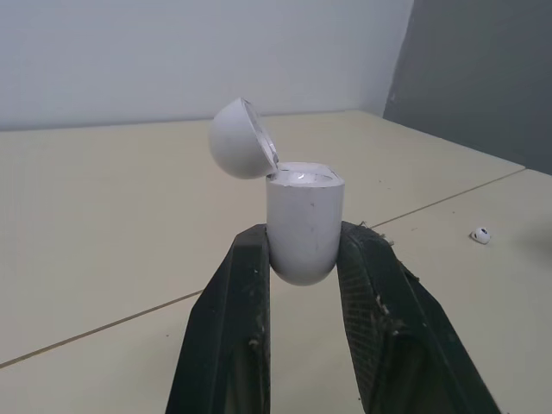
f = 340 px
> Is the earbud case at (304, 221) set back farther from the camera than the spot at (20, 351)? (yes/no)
no
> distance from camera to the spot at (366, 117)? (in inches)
32.2 inches
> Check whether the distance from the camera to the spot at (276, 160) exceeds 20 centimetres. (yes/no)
no
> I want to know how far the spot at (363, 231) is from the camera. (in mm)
83 millimetres
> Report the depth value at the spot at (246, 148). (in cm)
8.1 centimetres
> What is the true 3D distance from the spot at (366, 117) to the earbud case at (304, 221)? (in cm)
79.9 centimetres
